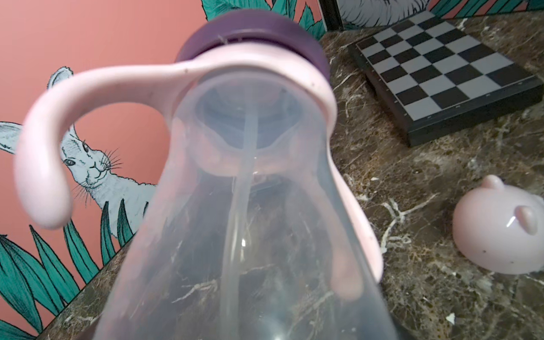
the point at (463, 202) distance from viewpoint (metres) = 0.291
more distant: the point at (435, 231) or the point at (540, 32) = point at (540, 32)
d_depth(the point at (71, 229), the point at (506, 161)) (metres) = 0.132
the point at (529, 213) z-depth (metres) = 0.250
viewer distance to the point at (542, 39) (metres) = 0.436
